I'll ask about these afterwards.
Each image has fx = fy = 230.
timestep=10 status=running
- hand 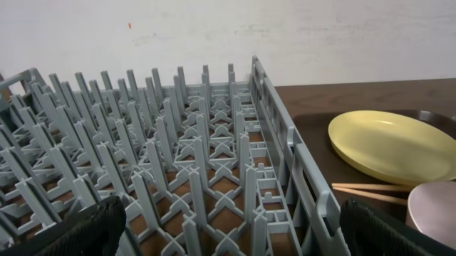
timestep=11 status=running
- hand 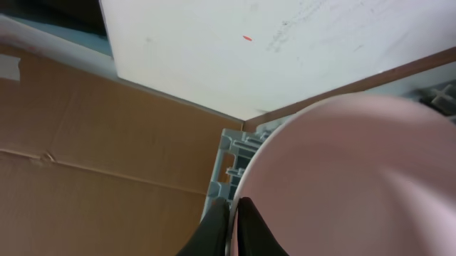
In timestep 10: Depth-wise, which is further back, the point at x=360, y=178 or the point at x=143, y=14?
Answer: the point at x=143, y=14
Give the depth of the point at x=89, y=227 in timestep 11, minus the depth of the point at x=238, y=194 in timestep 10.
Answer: 19.6 centimetres
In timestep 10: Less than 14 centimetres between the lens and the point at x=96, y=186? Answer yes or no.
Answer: no
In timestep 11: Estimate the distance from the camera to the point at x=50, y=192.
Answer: about 47.4 centimetres
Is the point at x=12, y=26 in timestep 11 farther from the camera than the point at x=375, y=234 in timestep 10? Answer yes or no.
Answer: yes
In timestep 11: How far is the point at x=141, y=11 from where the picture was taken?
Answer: about 29.5 centimetres
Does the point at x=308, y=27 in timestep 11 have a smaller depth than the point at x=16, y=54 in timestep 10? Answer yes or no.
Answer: yes
